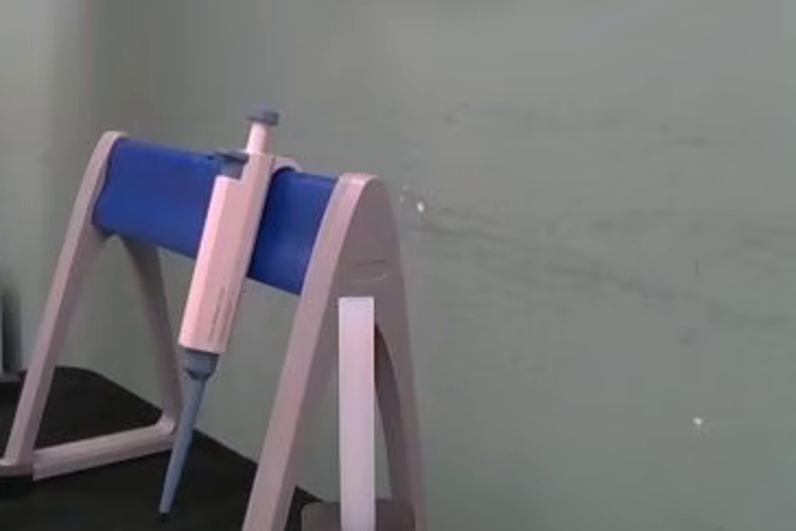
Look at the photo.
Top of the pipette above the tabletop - 27.0 cm
